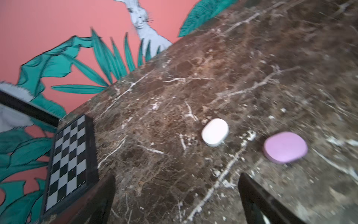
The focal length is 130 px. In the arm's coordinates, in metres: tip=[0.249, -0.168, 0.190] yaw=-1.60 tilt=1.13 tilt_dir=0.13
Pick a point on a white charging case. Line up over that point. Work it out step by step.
White charging case: at (214, 132)
Spot straight below the gripper: (205, 197)
Gap right in the picture ~ 0.038 m
Gap up in the picture ~ 0.103 m
Picture right, in the arm's axes = (cos(yaw), sin(yaw)) = (cos(-1.60), sin(-1.60)) = (-0.029, -1.000)
Picture up, in the arm's axes = (-sin(yaw), cos(yaw)) = (1.000, -0.029)
Move = gap right * picture right + gap up * picture up = 0.038 * (-0.029, -1.000) + 0.103 * (1.000, -0.029) = (0.102, -0.041) m
Target = tip + move = (0.249, -0.168) + (0.102, -0.041) = (0.351, -0.209) m
Length of the move = sqrt(0.102**2 + (-0.041)**2) = 0.110 m
Lined up to begin with (within 0.02 m)? 0.110 >= 0.02, so no
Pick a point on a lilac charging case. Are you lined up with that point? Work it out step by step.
Lilac charging case: at (285, 147)
Spot straight below the gripper: (205, 197)
Gap right in the picture ~ 0.147 m
Gap up in the picture ~ 0.060 m
Picture right, in the arm's axes = (cos(yaw), sin(yaw)) = (cos(-1.60), sin(-1.60)) = (-0.029, -1.000)
Picture up, in the arm's axes = (-sin(yaw), cos(yaw)) = (1.000, -0.029)
Move = gap right * picture right + gap up * picture up = 0.147 * (-0.029, -1.000) + 0.060 * (1.000, -0.029) = (0.056, -0.149) m
Target = tip + move = (0.249, -0.168) + (0.056, -0.149) = (0.305, -0.317) m
Length of the move = sqrt(0.056**2 + (-0.149)**2) = 0.159 m
Lined up (within 0.02 m)? 0.159 >= 0.02, so no
